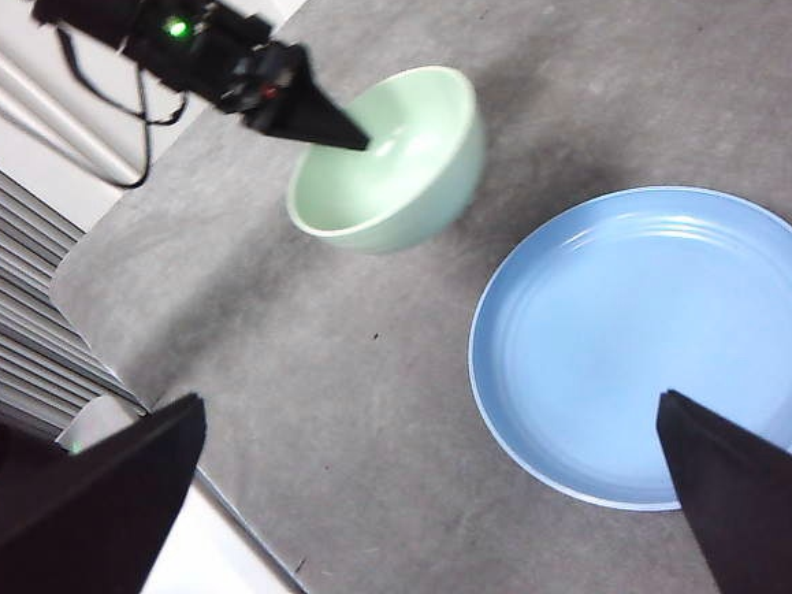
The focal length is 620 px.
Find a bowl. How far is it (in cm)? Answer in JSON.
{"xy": [386, 163], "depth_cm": 44.8}
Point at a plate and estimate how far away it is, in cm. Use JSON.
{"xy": [661, 340], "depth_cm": 35.5}
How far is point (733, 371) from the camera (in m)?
0.330
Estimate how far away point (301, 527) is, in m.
0.397
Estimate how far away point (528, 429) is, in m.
0.355
